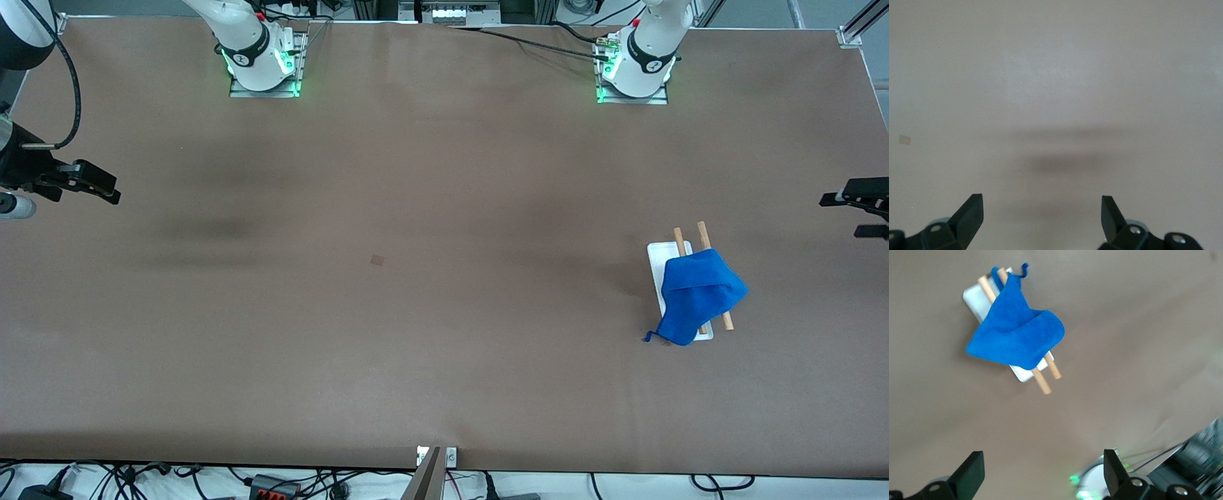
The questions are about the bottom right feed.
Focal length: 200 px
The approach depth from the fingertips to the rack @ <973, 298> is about 28 cm.
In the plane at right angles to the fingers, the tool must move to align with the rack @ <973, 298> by 17 cm left and 21 cm up.
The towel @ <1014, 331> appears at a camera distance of 34 cm.
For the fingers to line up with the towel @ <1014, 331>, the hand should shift 6 cm left.
